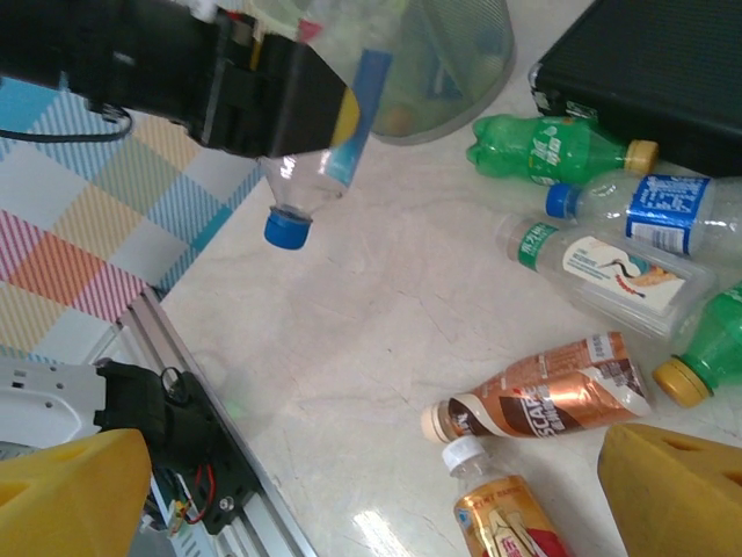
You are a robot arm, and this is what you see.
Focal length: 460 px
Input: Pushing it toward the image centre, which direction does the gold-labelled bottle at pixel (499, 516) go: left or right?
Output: Left
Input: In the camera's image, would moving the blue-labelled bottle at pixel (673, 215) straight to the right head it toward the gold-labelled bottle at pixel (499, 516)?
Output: No
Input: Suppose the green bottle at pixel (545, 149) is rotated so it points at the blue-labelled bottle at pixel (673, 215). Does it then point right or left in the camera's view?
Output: Right
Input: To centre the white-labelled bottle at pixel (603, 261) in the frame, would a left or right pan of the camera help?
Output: Right
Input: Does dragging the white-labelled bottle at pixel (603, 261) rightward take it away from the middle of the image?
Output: Yes
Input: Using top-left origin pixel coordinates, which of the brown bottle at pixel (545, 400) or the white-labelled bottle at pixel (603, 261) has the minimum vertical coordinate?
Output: The white-labelled bottle
